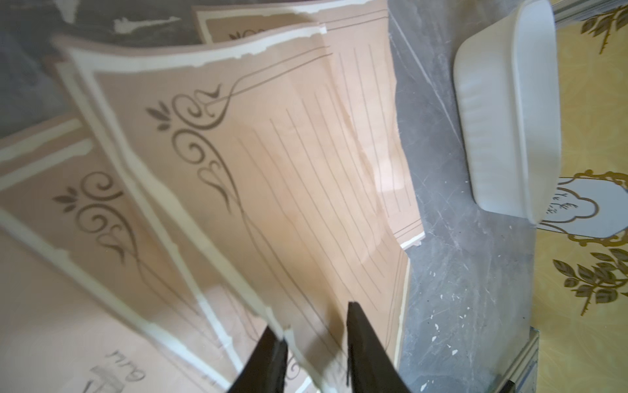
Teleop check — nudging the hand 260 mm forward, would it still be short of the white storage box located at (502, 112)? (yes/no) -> no
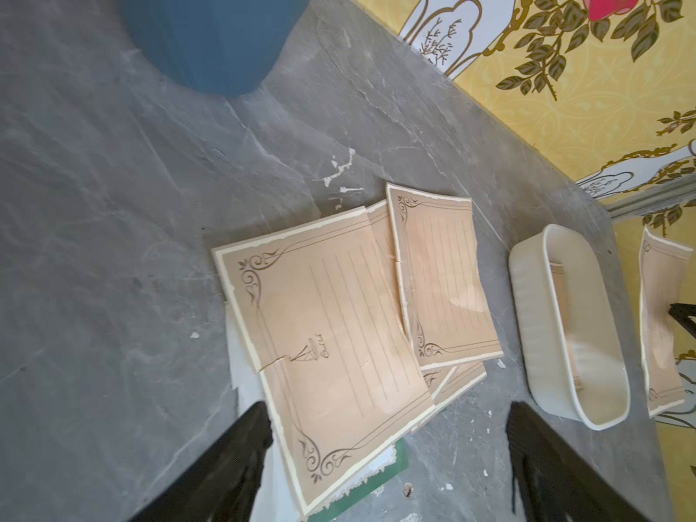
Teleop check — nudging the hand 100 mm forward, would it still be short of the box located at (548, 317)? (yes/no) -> yes
